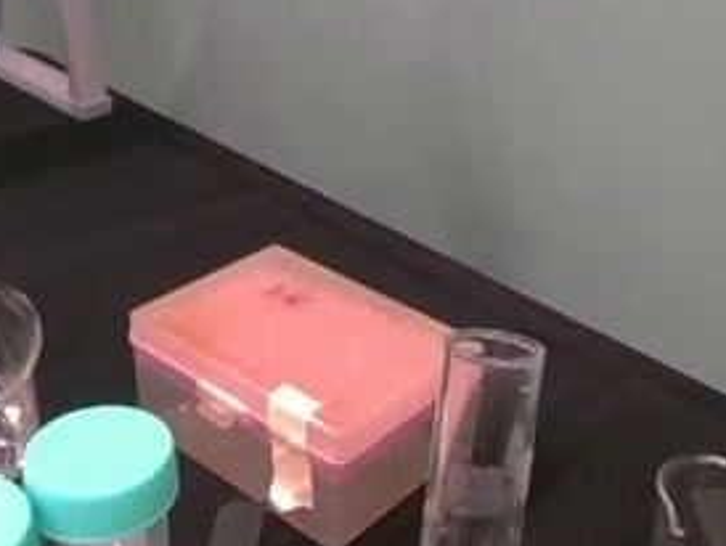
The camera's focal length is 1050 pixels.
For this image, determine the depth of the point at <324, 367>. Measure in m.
0.399 metres.
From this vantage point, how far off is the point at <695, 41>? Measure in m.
0.729 metres.
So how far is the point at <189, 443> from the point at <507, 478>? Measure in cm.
26.8 centimetres.
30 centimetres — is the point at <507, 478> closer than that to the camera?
Yes.
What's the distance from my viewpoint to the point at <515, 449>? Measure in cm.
18.5 centimetres.
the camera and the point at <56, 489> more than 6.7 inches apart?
Yes.
